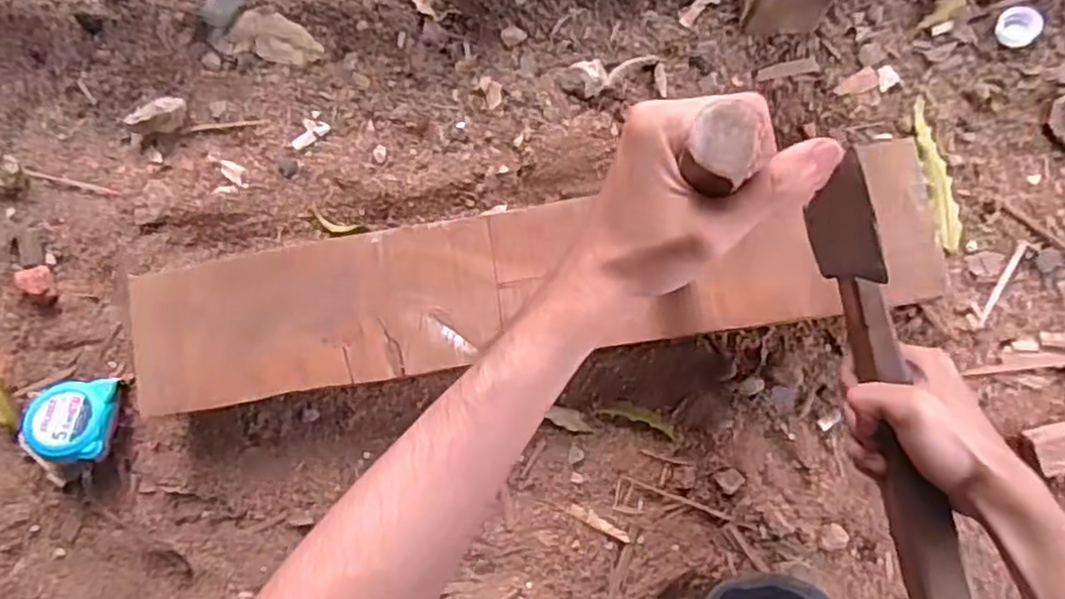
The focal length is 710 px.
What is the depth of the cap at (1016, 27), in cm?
56.9
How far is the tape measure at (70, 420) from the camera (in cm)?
58.7
